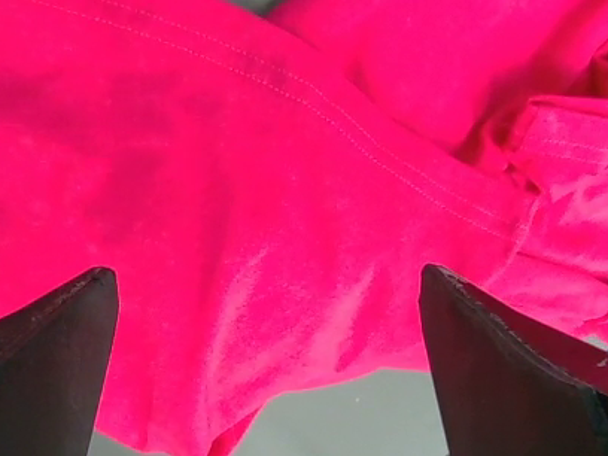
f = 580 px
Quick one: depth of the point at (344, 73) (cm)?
22.4 centimeters
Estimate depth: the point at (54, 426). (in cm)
10.5 centimeters
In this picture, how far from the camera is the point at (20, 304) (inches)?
7.6 inches
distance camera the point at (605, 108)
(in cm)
23.9 centimeters
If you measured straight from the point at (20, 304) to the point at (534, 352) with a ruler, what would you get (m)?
0.166 meters
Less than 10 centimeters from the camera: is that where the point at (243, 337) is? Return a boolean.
false
